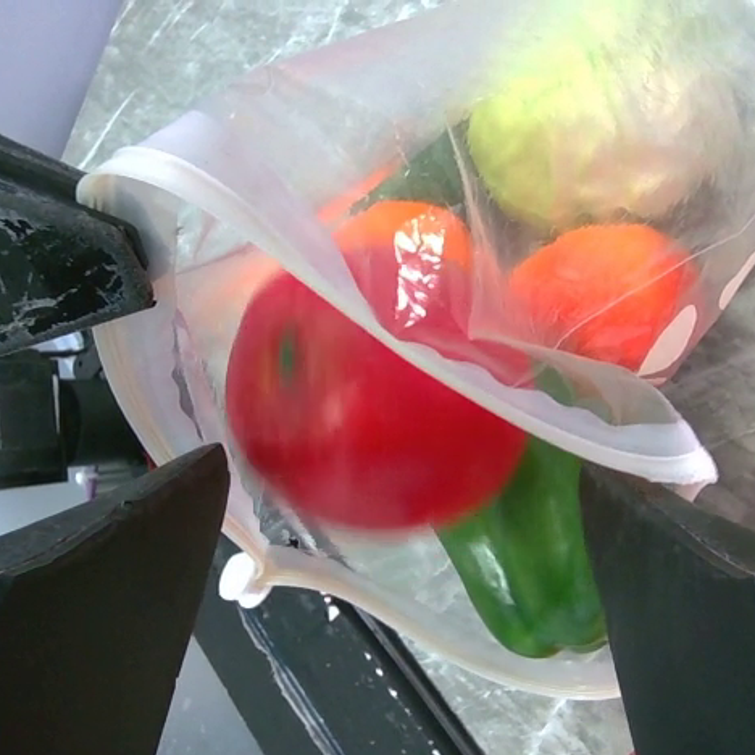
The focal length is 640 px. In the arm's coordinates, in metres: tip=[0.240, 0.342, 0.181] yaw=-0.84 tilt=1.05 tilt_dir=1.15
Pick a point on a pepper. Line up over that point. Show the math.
Pepper: at (517, 552)
Spot straight below the gripper: (624, 438)
Gap right in the image: about 0.007 m, ignoring height (the point only appears left of the landing spot because of the viewpoint)
Gap up in the image: about -0.029 m
Image right, in the arm's axes = (cos(yaw), sin(yaw)) = (cos(-0.84), sin(-0.84)) = (0.667, -0.745)
Image up, in the arm's axes = (-sin(yaw), cos(yaw)) = (0.745, 0.667)
Move = gap right * image right + gap up * image up = 0.007 * (0.667, -0.745) + (-0.029) * (0.745, 0.667) = (-0.017, -0.025) m
New position = tip + move = (0.240, 0.342) + (-0.017, -0.025) = (0.223, 0.317) m
Distance to move = sqrt((-0.017)^2 + (-0.025)^2) = 0.030 m
Already lined up (within 0.02 m)? 0.030 >= 0.02, so no
